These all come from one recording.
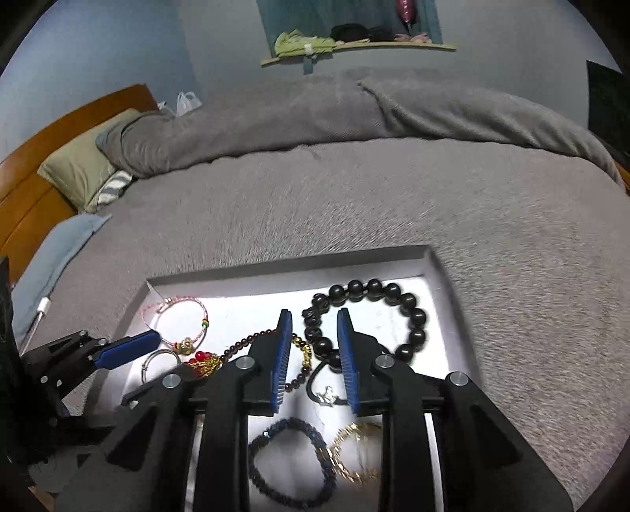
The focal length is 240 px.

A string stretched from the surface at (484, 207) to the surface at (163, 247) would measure 45.2 cm.
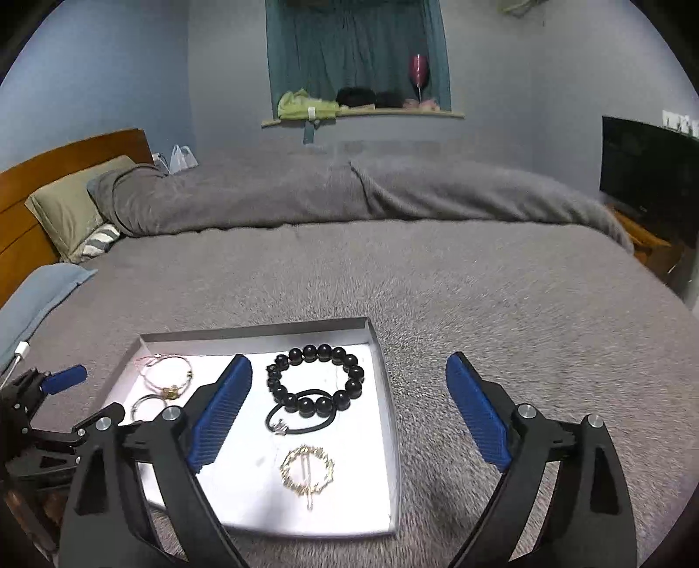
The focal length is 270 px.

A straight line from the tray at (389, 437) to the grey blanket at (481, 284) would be 25.7 cm long.
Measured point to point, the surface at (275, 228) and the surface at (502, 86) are 224.3 cm apart.
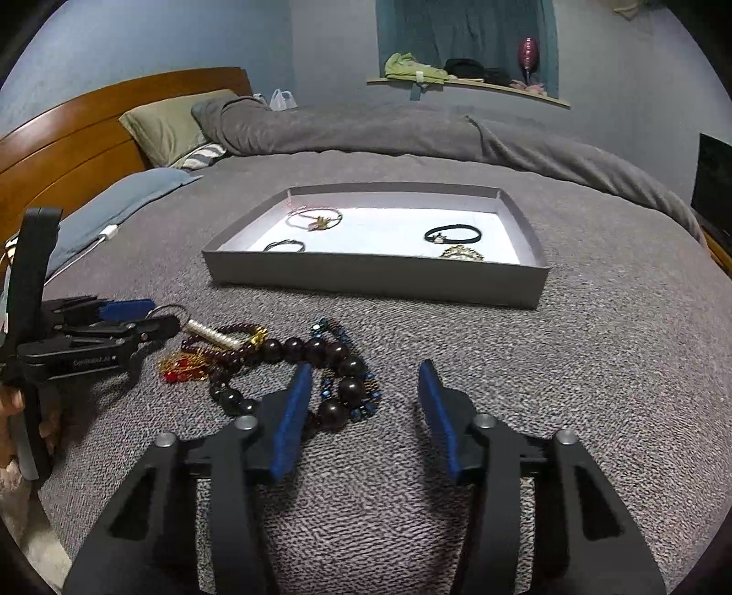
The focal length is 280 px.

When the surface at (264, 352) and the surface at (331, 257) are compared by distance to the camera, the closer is the surface at (264, 352).
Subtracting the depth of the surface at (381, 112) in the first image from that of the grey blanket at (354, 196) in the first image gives -12.3 cm.
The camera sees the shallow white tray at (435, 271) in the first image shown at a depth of 15.9 cm.
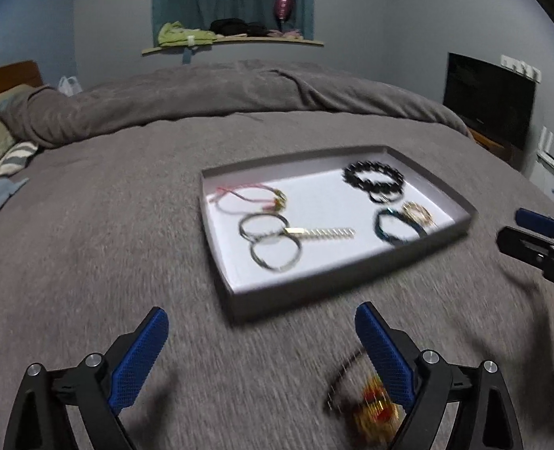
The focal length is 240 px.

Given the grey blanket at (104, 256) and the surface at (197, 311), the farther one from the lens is the grey blanket at (104, 256).
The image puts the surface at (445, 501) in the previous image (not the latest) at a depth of 8.8 cm.
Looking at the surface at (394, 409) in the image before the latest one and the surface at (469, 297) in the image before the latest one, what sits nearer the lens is the surface at (394, 409) in the image before the latest one.
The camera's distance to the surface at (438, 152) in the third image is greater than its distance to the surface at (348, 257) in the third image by 43.1 cm.
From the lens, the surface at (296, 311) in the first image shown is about 19.3 cm away.
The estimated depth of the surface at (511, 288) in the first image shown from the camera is 15.1 cm.
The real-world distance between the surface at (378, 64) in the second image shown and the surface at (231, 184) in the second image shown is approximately 229.2 cm.
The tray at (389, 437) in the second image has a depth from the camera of 16.2 cm.
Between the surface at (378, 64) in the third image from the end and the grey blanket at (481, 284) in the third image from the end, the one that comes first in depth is the grey blanket at (481, 284) in the third image from the end.
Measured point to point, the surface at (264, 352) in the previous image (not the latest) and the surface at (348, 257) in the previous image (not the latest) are 8.5 cm apart.
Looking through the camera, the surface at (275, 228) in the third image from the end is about 60.8 cm away.
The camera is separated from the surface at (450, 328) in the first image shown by 13.2 cm.
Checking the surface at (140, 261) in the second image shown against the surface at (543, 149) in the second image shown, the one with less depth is the surface at (140, 261) in the second image shown.
